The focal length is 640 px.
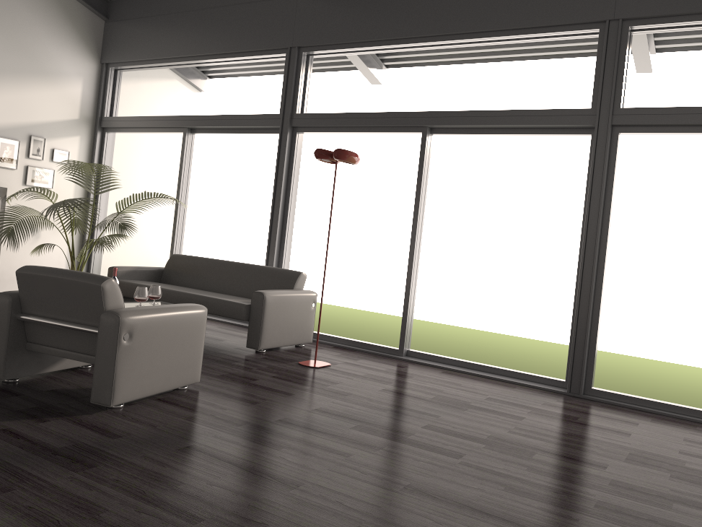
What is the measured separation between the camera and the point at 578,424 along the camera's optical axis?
4.32m

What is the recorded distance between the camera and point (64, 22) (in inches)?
314

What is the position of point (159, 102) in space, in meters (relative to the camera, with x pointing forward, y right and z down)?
(9.39, -2.84, -2.38)

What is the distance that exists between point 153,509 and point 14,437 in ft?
3.29

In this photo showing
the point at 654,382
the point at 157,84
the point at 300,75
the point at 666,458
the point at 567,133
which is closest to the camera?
the point at 666,458

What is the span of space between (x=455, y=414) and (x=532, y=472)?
1028mm

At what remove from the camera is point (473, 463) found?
129 inches

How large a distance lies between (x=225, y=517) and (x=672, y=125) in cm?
440

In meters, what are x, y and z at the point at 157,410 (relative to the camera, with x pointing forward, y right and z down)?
(3.59, -1.08, 0.82)

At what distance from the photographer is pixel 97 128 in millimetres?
8467

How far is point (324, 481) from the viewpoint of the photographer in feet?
9.21

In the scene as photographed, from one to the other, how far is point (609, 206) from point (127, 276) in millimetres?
4715

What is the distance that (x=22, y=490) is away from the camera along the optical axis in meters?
2.40

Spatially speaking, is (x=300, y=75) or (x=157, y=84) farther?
(x=157, y=84)

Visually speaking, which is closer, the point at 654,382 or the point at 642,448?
the point at 642,448

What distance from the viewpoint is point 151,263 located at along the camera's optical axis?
9.62 meters

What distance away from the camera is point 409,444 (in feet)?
11.4

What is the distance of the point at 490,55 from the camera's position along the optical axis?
297 inches

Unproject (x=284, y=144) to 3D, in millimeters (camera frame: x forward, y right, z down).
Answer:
(6851, -715, -1287)

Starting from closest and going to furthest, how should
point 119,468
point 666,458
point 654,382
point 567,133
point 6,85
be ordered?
1. point 119,468
2. point 666,458
3. point 567,133
4. point 654,382
5. point 6,85

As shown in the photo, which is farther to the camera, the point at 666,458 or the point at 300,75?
the point at 300,75

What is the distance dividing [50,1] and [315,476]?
24.2 feet

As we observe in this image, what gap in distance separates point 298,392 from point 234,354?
1266 mm
